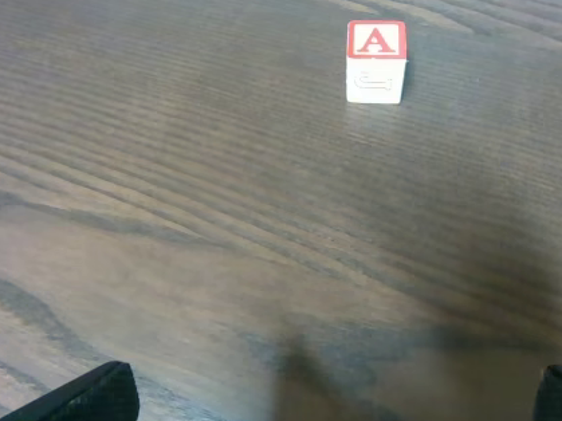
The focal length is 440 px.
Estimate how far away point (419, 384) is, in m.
0.173
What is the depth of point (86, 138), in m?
0.235
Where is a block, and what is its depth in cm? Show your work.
Pixel: (374, 36)
Edges: (376, 20), (376, 102)
Size in the image = 102 − 20 = 82 px
Real size ≈ 4.1 cm
Distance = focal length × real size / size in the image = 440 × 4.1 / 82 = 22.0 cm
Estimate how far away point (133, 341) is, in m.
0.184
